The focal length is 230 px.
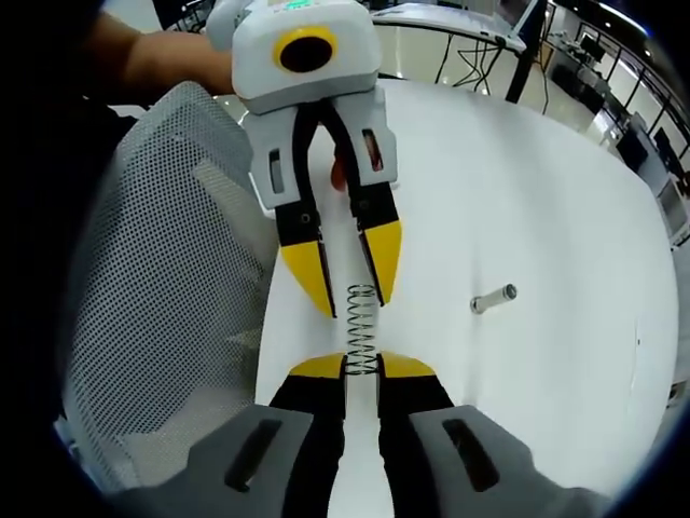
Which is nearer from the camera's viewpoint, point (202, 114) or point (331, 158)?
point (202, 114)

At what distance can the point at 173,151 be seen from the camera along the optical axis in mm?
133

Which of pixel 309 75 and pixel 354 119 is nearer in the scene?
pixel 309 75

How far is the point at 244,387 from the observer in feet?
0.69

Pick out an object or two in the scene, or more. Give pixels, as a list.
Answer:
- spring (361,318)

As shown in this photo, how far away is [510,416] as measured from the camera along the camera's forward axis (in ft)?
0.45

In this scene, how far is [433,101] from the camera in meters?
0.30

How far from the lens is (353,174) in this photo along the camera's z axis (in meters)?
0.12

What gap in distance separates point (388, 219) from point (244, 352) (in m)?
0.21

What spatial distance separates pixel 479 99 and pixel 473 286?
14.45 inches

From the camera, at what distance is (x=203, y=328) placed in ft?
0.58

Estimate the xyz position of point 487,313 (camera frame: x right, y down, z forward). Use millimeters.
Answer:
(124, 54, 180)

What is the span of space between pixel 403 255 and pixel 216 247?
0.584ft

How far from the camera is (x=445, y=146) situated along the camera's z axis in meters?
0.26

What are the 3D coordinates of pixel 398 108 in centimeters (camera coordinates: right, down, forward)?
(6.8, -22.5, 29.6)

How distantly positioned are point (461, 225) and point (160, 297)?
0.29 m

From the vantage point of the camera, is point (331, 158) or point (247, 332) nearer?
point (247, 332)

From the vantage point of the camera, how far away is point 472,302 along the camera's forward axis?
18.4 centimetres
